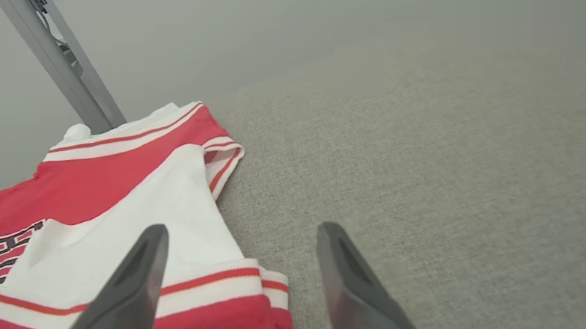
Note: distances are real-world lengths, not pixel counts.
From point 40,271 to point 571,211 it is 10 inches.
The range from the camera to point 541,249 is 6 inches.
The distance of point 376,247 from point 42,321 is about 6 inches.
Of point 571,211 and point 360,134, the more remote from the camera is point 360,134.
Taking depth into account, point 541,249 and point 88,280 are 8 inches apart.
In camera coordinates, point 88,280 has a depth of 7 inches.
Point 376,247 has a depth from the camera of 7 inches.
